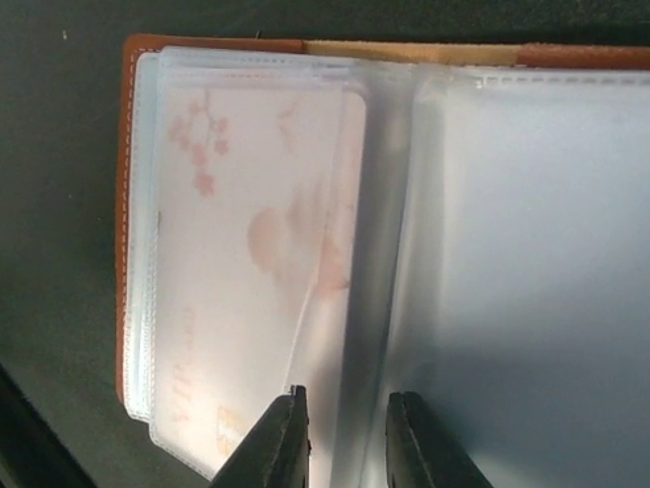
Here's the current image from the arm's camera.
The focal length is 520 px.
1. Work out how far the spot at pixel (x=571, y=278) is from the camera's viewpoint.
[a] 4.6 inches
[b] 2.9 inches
[b]
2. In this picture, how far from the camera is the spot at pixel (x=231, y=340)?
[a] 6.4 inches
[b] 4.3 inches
[b]
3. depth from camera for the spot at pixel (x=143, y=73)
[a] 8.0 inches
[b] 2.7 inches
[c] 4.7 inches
[c]
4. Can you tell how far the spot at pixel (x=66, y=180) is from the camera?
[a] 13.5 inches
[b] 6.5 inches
[b]
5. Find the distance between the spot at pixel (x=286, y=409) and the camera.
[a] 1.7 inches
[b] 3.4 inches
[b]
